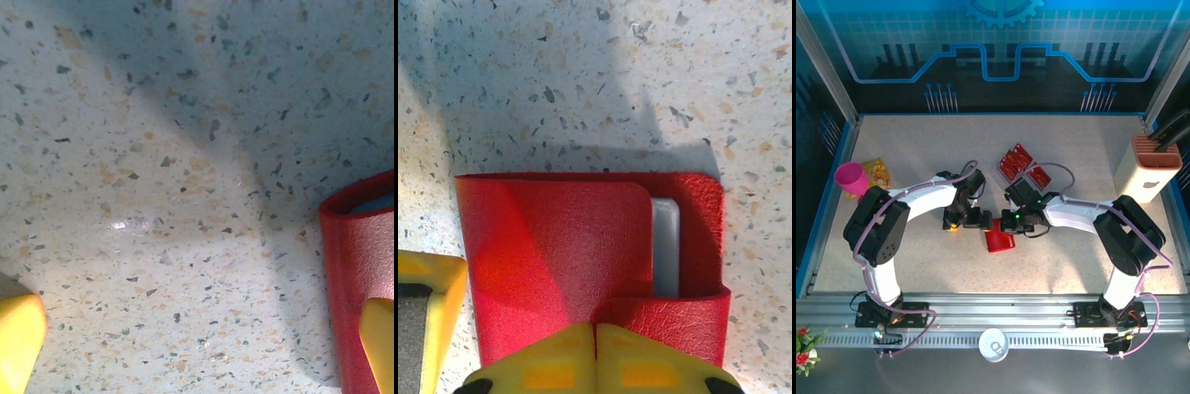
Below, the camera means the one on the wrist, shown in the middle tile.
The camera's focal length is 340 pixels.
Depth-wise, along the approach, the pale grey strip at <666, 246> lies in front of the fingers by 1 centimetre.
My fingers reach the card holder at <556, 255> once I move 1 centimetre to the left, 2 centimetres up and 2 centimetres forward.
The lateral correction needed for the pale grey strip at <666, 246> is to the right.
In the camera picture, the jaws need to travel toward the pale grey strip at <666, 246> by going up.
